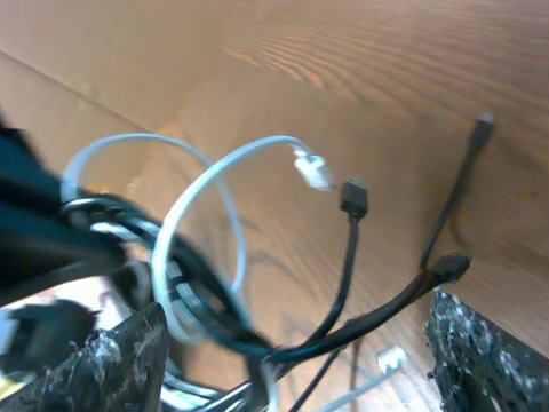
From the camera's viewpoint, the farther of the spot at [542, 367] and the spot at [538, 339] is the spot at [538, 339].
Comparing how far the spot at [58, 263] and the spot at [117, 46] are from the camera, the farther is the spot at [117, 46].
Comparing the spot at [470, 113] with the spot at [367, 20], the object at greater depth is the spot at [367, 20].
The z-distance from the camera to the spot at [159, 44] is 85 centimeters.
